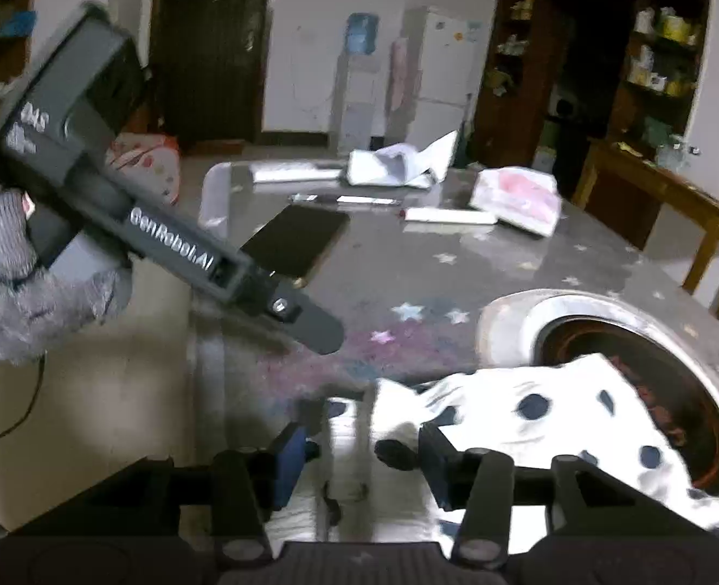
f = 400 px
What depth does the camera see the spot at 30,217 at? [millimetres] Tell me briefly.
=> Approximately 139 mm.
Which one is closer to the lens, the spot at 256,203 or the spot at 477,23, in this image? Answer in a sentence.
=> The spot at 256,203 is nearer.
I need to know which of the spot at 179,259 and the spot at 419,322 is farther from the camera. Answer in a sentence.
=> The spot at 419,322 is the more distant one.
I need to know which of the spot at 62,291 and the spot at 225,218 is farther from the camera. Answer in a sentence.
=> The spot at 225,218 is deeper.
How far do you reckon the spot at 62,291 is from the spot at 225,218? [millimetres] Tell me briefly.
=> ~315 mm
